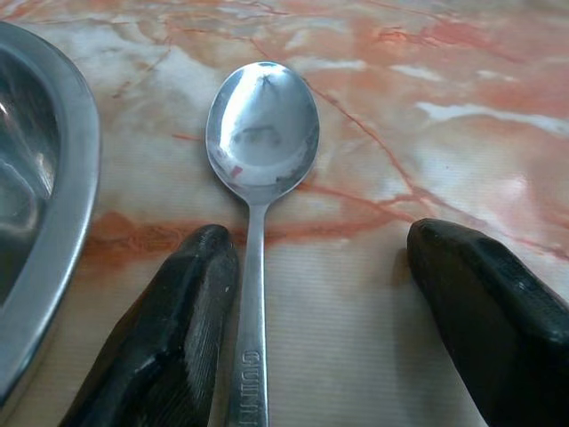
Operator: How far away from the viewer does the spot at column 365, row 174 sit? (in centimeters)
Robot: 12.3
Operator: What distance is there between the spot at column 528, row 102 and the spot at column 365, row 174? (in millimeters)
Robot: 82
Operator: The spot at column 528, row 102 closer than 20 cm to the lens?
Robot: yes
